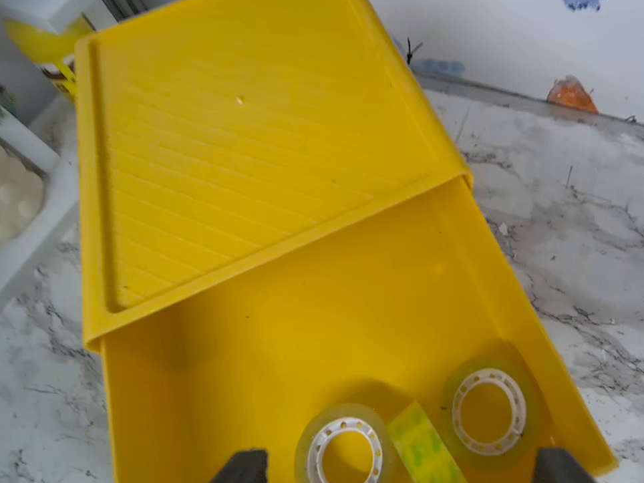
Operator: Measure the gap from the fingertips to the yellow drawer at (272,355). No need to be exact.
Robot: It measures 7 inches.
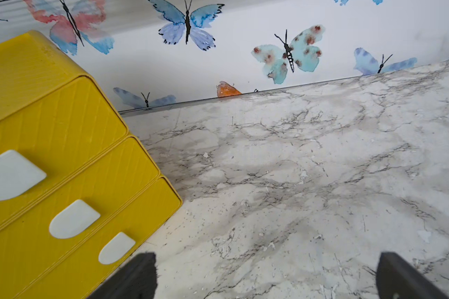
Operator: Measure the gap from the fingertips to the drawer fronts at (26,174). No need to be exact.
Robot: It measures 8 inches.
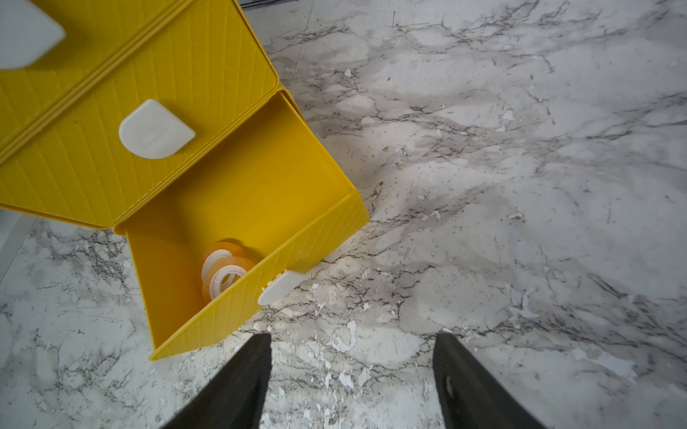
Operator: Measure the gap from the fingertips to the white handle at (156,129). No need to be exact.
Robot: It measures 7 inches.
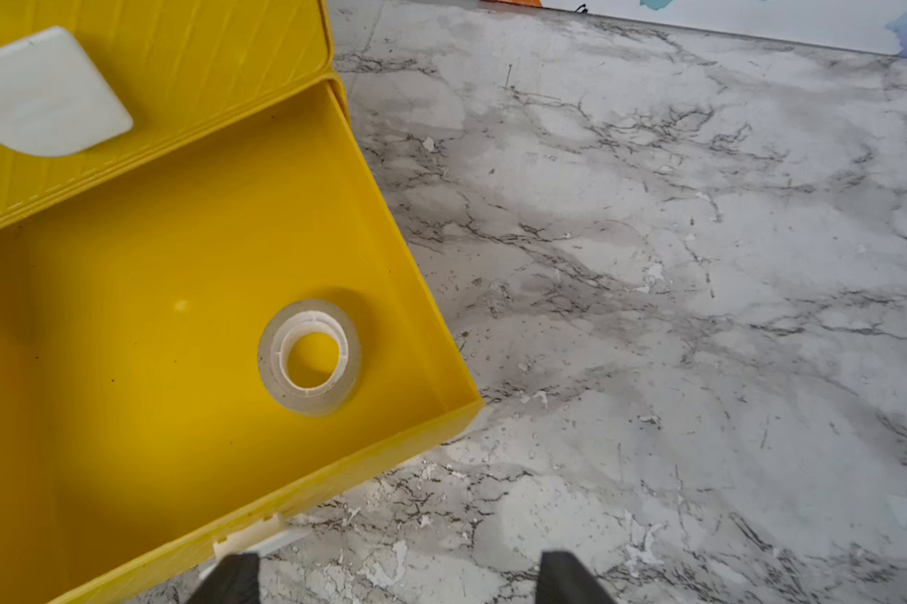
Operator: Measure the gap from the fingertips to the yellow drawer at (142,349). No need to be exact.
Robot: It measures 7 inches.
